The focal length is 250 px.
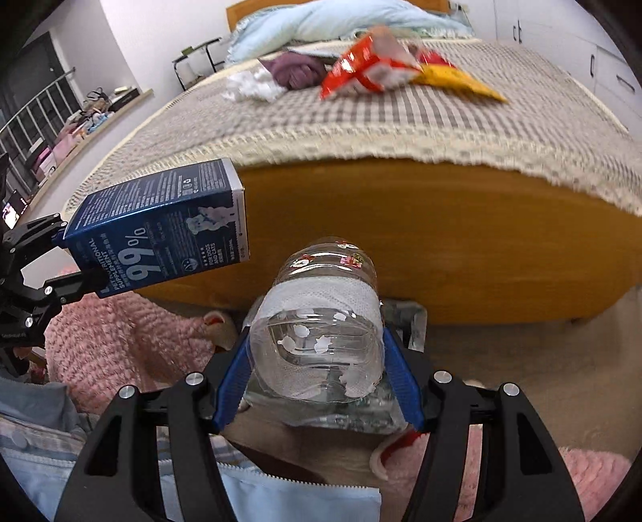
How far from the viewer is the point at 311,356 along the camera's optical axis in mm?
102

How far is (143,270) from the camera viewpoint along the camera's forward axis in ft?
0.386

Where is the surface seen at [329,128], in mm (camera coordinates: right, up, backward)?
(8, 98, -157)

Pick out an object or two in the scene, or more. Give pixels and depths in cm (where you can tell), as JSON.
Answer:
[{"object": "clear plastic trash bag", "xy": [405, 321]}, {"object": "blue carton", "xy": [160, 224], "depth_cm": 10.8}, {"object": "clear plastic bottle", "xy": [321, 333]}]

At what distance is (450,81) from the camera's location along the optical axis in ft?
0.557

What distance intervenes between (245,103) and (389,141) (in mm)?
209

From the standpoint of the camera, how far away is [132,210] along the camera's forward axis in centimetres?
9.8

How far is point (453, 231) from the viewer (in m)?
0.177

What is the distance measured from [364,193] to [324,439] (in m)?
0.487

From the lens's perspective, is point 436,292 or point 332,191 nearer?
point 332,191

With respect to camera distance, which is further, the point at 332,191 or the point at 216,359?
the point at 332,191

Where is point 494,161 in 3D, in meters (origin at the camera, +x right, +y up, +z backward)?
(0.115, 0.069, -0.122)

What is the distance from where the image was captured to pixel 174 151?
0.213m

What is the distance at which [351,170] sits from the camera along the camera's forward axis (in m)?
0.158

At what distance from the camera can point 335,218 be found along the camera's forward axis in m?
0.198

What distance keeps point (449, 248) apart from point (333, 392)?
159 millimetres

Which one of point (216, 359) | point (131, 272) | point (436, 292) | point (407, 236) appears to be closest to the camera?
point (216, 359)

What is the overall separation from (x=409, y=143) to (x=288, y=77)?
0.218m
